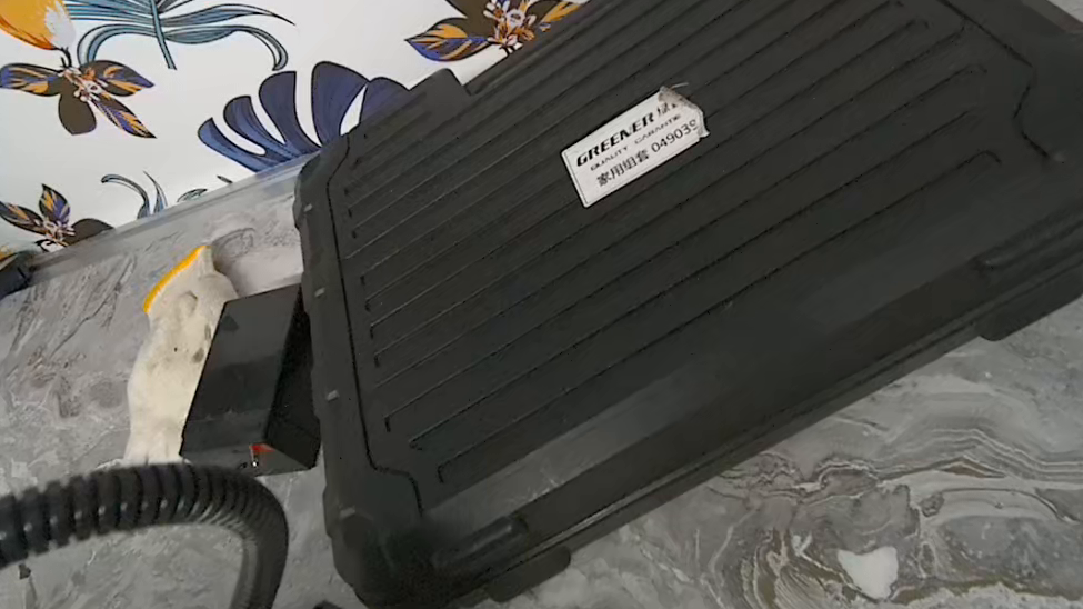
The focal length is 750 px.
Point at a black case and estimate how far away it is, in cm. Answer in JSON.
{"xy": [560, 358], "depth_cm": 31.7}
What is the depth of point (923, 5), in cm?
31.9
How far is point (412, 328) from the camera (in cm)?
36.5
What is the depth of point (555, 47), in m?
0.42
